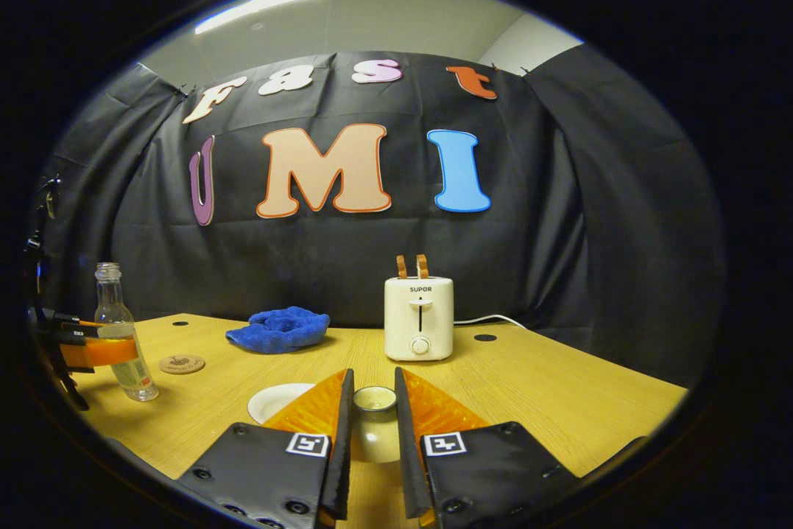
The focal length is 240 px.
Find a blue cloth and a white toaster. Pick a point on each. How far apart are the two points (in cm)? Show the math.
Blue cloth: pixel (289, 328), depth ≈ 51.7 cm
White toaster: pixel (417, 298), depth ≈ 41.8 cm
Gap in the image plane ≈ 29.4 cm
Depth gap = 51.7 - 41.8 = 9.9 cm
Distance = sqrt(gap in the image plane^2 + depth gap^2) = sqrt(29.4^2 + 9.9^2) = 31.0 cm
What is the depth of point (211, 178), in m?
0.573
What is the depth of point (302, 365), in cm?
39.8
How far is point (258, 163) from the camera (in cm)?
60.8
